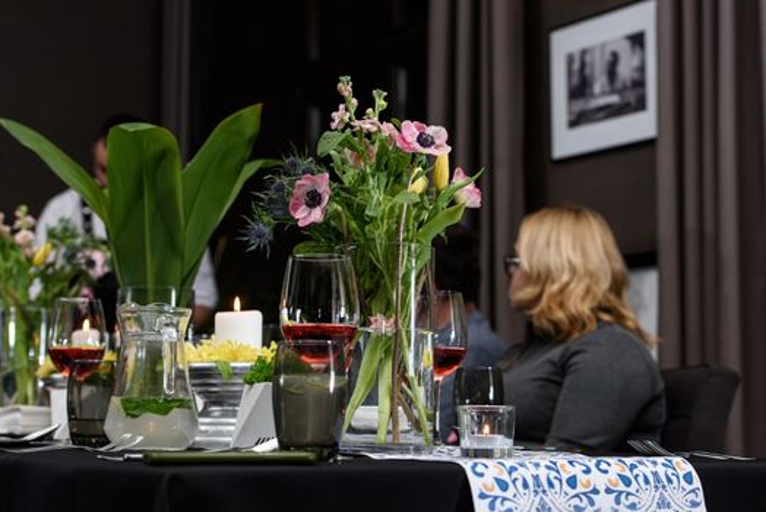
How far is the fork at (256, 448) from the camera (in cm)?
293.8
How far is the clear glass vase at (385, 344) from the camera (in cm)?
289.6
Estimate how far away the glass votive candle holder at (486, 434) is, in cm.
277.7
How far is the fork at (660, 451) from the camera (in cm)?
285.4
